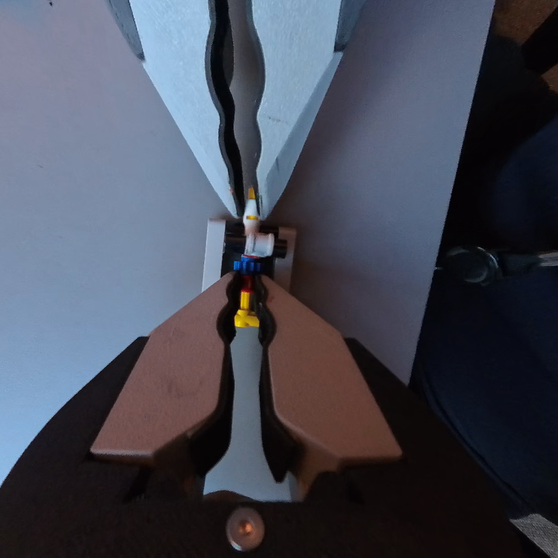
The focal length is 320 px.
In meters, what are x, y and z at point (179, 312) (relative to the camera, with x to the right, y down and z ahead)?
(-0.034, 0.011, 0.102)

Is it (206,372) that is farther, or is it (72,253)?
(72,253)

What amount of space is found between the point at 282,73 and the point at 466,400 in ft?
0.831

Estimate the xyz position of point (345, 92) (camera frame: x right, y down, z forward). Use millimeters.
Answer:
(31, -91, 171)

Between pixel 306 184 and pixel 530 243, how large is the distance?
0.145 m

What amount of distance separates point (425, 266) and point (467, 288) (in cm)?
8.1

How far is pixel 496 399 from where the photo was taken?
0.227m

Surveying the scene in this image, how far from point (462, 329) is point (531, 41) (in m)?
0.353

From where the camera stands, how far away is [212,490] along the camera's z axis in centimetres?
14.5

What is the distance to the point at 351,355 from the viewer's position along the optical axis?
89 millimetres

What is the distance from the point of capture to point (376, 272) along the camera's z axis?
17.0 centimetres

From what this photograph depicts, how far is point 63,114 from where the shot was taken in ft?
0.463

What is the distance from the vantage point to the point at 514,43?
0.319m

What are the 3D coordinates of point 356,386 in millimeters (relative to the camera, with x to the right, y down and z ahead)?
(19, 27, 80)

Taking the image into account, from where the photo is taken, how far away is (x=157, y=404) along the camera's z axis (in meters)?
0.070

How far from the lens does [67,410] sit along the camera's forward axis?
0.217 feet

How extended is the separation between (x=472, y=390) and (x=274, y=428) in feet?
0.750

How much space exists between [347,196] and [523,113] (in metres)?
0.245

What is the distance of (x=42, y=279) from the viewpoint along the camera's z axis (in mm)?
135
